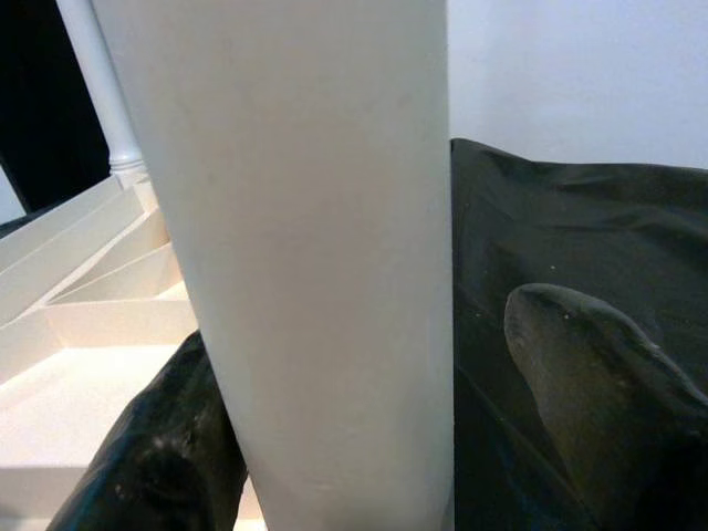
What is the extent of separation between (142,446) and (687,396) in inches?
2.83

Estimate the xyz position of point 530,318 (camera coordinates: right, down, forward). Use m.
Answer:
(0.035, 0.011, 0.089)

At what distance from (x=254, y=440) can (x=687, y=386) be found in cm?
6.1

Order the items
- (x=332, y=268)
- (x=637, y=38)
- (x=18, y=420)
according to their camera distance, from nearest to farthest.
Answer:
1. (x=332, y=268)
2. (x=18, y=420)
3. (x=637, y=38)

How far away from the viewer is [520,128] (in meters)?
0.474

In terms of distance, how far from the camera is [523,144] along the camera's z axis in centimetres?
47.7

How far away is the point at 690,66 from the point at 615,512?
0.480 m

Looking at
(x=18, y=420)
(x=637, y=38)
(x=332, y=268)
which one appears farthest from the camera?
(x=637, y=38)

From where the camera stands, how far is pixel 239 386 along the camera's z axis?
61 millimetres

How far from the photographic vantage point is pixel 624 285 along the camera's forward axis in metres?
0.281

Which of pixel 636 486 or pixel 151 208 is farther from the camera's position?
pixel 151 208

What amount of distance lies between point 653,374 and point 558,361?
0.017 metres

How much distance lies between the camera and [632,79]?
0.423 meters

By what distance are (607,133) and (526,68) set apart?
0.105m

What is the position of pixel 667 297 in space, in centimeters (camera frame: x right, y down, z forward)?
(18.8, 2.2, 26.6)

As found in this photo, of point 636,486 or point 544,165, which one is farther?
point 544,165

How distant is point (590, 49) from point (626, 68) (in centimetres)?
3.8

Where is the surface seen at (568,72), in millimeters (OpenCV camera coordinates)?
(212, -186, 441)

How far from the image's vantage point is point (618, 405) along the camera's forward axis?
6.4cm

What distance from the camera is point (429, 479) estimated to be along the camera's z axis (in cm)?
7.0

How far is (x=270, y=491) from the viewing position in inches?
2.66

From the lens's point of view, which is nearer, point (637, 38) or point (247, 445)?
point (247, 445)

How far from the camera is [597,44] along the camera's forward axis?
424 millimetres
